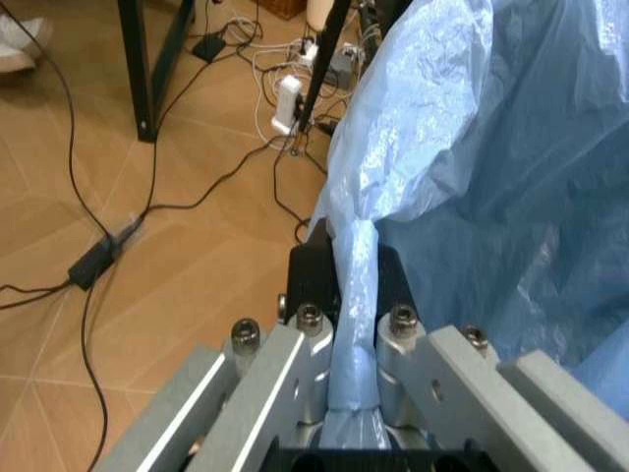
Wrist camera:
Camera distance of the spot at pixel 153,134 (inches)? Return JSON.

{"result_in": 43.2}

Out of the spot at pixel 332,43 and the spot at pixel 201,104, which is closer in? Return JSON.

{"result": "spot at pixel 332,43"}

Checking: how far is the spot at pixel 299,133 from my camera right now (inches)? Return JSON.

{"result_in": 47.2}

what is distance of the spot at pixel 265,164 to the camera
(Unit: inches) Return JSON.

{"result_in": 47.3}

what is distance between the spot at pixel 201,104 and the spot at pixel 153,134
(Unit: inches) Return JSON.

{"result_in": 9.8}

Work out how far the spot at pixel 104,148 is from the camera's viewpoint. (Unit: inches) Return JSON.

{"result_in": 41.4}

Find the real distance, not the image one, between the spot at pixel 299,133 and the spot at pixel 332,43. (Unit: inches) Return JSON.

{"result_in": 12.0}

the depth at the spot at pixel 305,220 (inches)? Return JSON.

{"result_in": 43.4}

